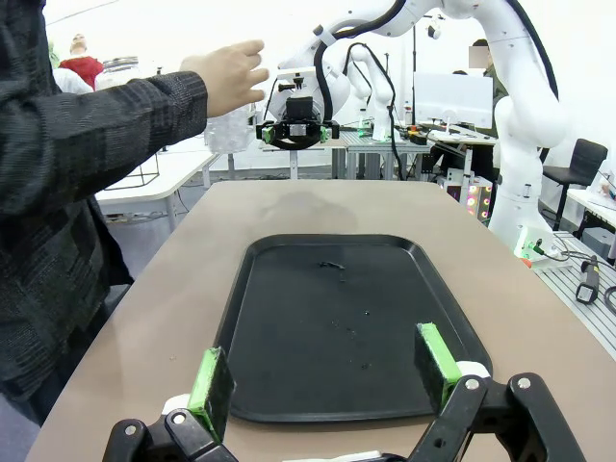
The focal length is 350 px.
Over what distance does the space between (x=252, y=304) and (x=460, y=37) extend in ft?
12.26

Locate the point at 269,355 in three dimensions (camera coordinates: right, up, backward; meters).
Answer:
(-0.039, -0.118, -0.331)

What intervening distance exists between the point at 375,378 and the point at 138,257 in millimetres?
2531

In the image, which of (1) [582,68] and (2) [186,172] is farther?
(1) [582,68]

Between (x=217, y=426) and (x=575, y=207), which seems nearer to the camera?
(x=217, y=426)

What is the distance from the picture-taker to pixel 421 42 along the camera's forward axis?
3.01 m

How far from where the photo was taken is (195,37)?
298.6 centimetres

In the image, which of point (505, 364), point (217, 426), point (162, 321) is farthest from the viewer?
point (162, 321)

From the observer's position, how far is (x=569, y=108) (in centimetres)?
243.6

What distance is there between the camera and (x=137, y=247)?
2578 mm

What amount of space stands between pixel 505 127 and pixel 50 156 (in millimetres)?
855

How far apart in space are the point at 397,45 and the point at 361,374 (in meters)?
3.50

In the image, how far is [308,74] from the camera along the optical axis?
25.57 inches

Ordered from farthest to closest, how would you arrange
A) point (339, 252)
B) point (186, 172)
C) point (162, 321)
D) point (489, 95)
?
point (489, 95) > point (186, 172) > point (339, 252) > point (162, 321)

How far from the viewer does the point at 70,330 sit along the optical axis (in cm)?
36.3

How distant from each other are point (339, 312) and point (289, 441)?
0.582ft

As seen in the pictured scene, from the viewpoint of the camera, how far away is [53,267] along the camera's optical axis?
34.1cm

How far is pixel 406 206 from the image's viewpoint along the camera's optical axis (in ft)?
2.33

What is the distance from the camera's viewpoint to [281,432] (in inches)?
9.82

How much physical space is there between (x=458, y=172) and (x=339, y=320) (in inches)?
99.87

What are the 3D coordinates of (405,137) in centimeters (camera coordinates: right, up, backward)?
(70.8, 72.9, -241.6)

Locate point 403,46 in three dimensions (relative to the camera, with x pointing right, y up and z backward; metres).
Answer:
(0.948, 1.899, -3.039)

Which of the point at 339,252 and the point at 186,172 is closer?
the point at 339,252
